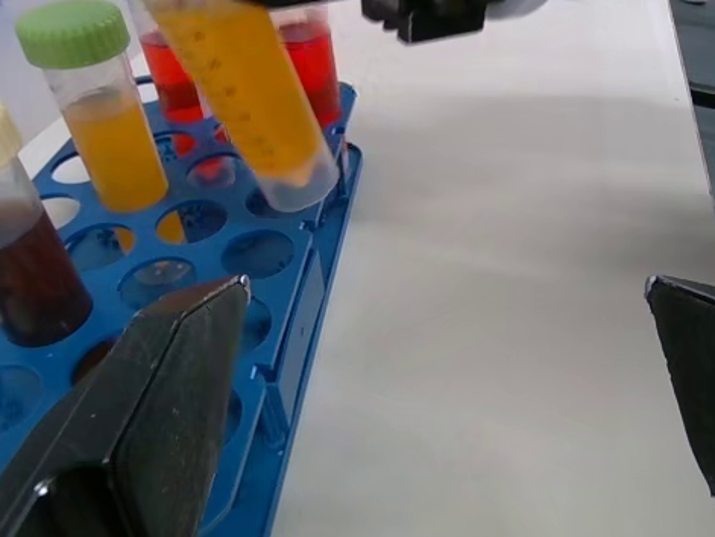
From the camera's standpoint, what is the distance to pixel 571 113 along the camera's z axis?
14.38 inches

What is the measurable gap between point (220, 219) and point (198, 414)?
176mm

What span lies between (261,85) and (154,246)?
83mm

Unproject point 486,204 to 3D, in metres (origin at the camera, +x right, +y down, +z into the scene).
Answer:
(0.066, -0.033, 0.306)

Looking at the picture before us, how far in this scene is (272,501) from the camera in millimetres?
196

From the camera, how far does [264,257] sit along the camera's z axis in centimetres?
23.1

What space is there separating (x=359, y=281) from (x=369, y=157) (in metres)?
0.097

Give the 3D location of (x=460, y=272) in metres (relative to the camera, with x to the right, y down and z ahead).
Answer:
(0.047, 0.002, 0.272)

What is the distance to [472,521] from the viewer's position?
189 millimetres

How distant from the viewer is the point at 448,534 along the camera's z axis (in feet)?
0.614

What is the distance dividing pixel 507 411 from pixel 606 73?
28.8 centimetres

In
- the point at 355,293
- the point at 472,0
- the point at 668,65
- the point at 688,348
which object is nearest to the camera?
the point at 688,348

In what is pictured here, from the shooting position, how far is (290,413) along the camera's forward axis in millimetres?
208

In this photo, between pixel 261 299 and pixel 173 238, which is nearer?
pixel 261 299

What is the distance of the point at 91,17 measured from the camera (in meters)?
0.203

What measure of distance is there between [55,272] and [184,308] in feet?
0.420

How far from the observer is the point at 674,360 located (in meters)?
0.090

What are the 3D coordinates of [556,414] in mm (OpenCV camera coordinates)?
(72, 54, 214)

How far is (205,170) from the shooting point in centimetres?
26.5

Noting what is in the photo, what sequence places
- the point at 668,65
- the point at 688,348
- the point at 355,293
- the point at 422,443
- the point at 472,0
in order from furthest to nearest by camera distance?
the point at 668,65 > the point at 355,293 > the point at 422,443 > the point at 472,0 > the point at 688,348

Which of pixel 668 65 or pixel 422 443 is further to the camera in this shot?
pixel 668 65

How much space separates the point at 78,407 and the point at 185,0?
4.60 inches
